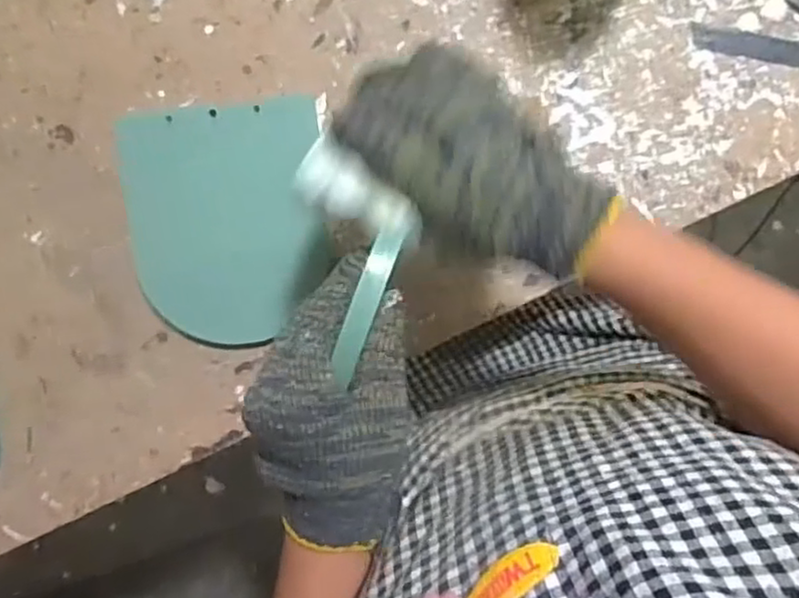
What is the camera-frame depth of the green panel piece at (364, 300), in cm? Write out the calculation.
Edge pixels: (394, 230), (336, 383)
True size across the view ≈ 7.8 cm
Size in the image = sqrt((394 - 336)^2 + (383 - 230)^2) = 164 px
Focal length ≈ 690 px
Depth = focal length * true size / size in the image = 690 * 7.8 / 164 = 32.8 cm
